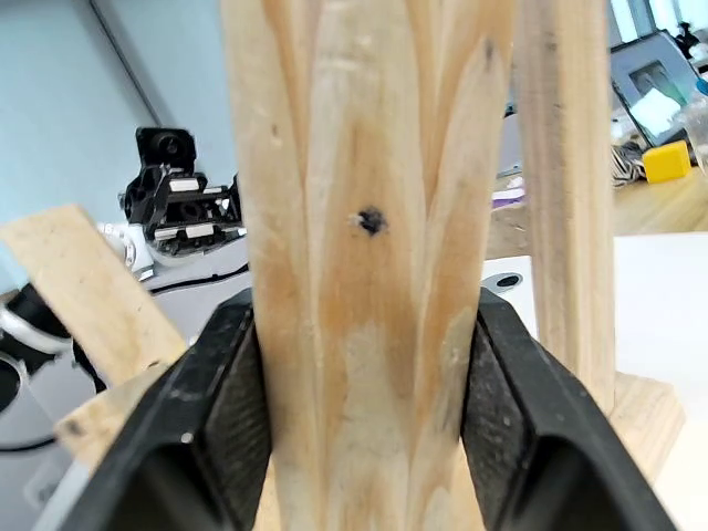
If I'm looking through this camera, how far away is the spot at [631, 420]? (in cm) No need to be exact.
18 centimetres.
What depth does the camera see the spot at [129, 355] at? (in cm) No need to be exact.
17 centimetres.
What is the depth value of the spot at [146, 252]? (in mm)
261 millimetres.
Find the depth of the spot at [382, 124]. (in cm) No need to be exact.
6 centimetres.
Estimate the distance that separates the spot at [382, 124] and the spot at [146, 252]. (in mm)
266 millimetres.
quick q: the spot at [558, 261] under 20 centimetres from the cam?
Yes.
